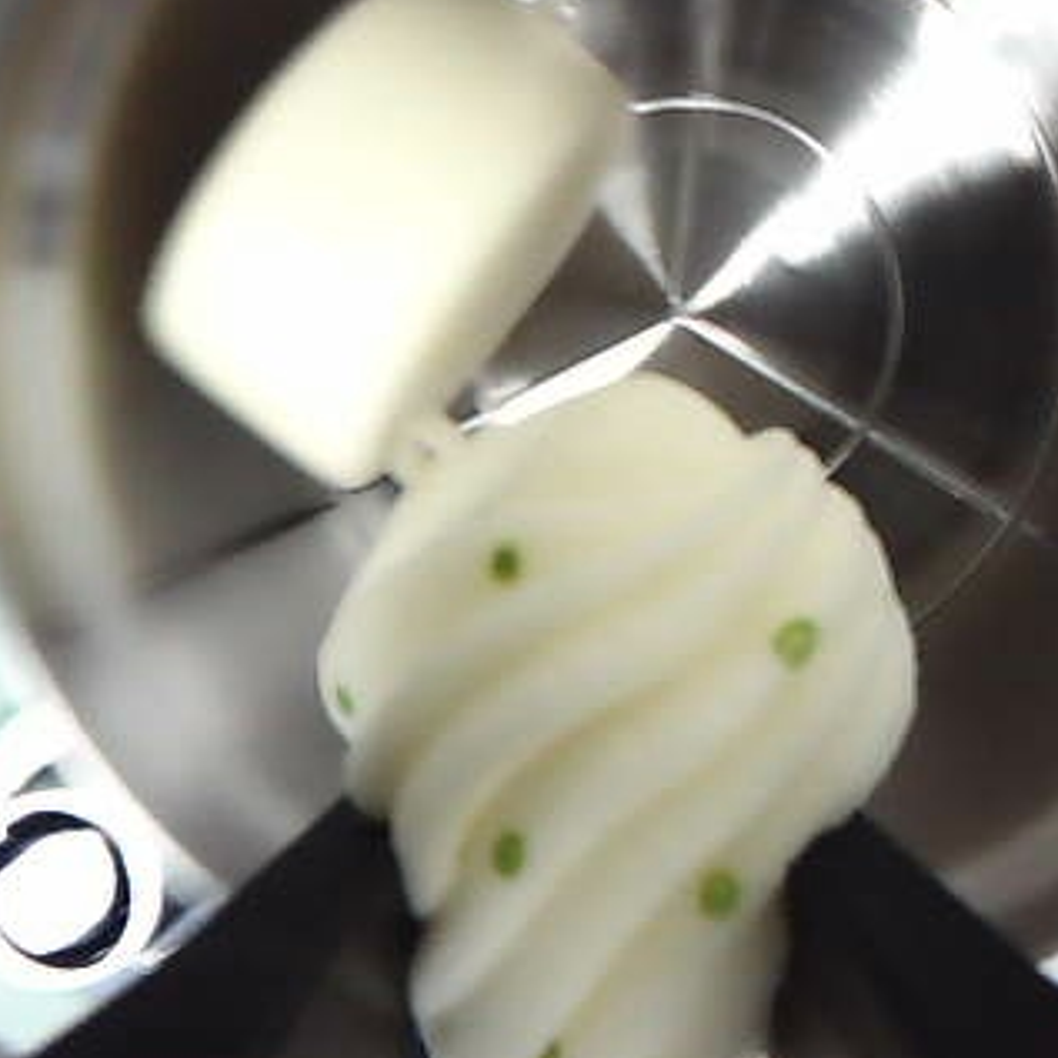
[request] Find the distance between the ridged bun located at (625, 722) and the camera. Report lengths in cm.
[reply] Close to 10.0 centimeters.
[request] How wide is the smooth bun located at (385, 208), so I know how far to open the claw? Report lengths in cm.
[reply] About 4.2 centimeters, judging by the image.
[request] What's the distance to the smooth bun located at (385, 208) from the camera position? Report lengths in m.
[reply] The depth is 0.165 meters.
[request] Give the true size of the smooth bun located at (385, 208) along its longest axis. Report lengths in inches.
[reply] About 2.4 inches, I think.
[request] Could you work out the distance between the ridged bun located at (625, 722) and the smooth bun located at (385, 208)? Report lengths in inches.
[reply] Looks like 3.2 inches.
